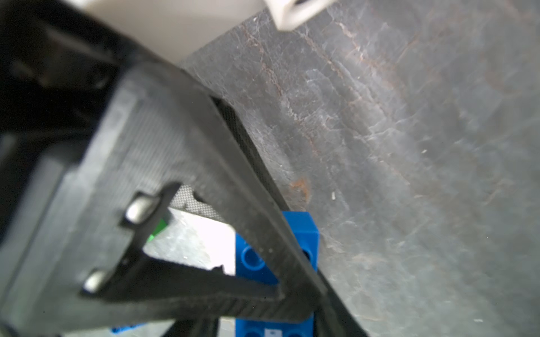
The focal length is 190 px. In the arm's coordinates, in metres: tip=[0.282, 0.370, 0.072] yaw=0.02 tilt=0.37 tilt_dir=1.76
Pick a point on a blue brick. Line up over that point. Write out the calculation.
Blue brick: pixel (252, 268)
Spot straight below the gripper: (271, 226)
Offset right in the picture ≈ -0.004 m
Offset up in the picture ≈ 0.019 m, after correcting for the viewing angle (in raw pixels, the point is below the landing spot)
Picture right, in the arm's axes = (cos(yaw), sin(yaw)) = (cos(0.02), sin(0.02)) = (1.000, 0.020)
Picture up, in the arm's axes = (-sin(yaw), cos(yaw)) = (-0.020, 1.000)
Move = offset right × picture right + offset up × picture up = -0.004 × (1.000, 0.020) + 0.019 × (-0.020, 1.000) = (-0.004, 0.019) m
Goal = tip + move = (0.282, 0.370) + (-0.004, 0.019) = (0.278, 0.389) m
Distance to move = √((-0.004)² + 0.019²) = 0.019 m
Lined up before the move (within 0.02 m)? 0.019 < 0.02, so yes
